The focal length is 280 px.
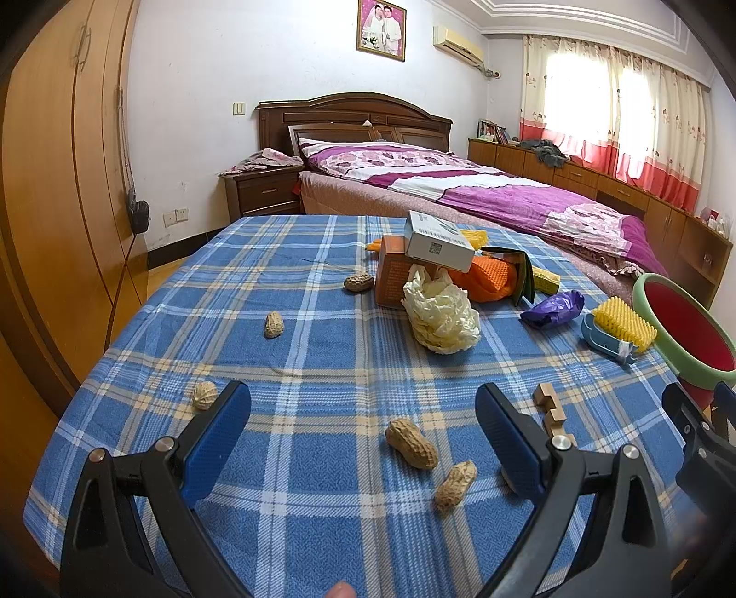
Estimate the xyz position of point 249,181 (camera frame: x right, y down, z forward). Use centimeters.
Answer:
(-66.9, -71.4, 143.1)

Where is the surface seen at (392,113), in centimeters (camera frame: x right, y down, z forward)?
(24.6, -170.6, 210.6)

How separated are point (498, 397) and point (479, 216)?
934 millimetres

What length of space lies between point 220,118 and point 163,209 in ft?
2.308

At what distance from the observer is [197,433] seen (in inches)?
2.73

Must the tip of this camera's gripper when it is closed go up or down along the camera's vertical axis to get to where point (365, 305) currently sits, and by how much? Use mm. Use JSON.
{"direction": "up", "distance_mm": 34}

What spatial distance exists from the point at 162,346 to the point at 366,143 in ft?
7.125

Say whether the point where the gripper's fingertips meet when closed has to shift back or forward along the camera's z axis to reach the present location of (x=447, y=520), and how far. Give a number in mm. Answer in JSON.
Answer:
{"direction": "back", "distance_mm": 31}

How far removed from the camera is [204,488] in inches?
2.41

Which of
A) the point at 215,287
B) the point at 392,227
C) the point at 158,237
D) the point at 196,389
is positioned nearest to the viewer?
the point at 196,389

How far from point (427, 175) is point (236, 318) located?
1492mm

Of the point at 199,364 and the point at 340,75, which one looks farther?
the point at 340,75

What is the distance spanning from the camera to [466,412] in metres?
0.154

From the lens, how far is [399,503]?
10.9 centimetres

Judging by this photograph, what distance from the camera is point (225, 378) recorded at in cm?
16.9

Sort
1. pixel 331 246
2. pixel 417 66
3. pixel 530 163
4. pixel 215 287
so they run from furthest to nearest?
pixel 530 163 > pixel 417 66 > pixel 331 246 > pixel 215 287

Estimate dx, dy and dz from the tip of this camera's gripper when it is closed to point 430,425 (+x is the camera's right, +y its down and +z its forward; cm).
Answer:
(3.8, 3.4, 1.7)

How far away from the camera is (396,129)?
7.161 ft

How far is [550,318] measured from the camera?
207 millimetres

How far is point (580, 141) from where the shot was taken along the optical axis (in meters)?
2.122

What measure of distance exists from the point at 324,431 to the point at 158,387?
12.3 cm

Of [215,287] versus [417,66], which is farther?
[417,66]

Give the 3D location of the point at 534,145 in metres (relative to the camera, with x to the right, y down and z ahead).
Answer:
(1.930, -1.800, 2.408)

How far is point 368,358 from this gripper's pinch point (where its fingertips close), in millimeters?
62

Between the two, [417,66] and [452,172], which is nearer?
[452,172]

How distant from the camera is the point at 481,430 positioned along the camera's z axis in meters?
0.142

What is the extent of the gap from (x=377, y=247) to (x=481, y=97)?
12.791 ft
